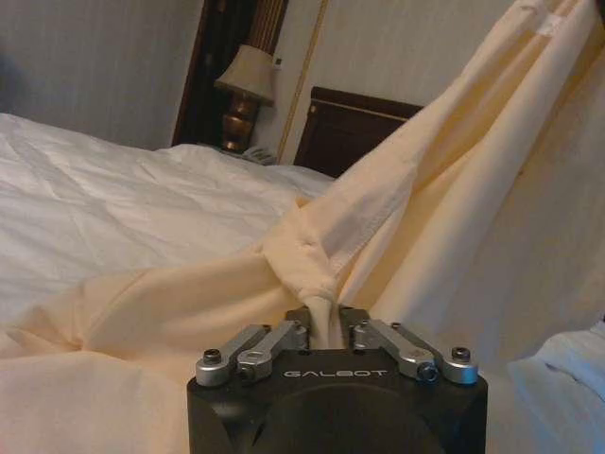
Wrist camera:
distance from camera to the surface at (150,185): 101 centimeters
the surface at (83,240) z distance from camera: 54 centimeters
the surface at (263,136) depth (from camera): 287 centimeters
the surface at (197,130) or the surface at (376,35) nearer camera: the surface at (376,35)
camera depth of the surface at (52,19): 280 centimeters
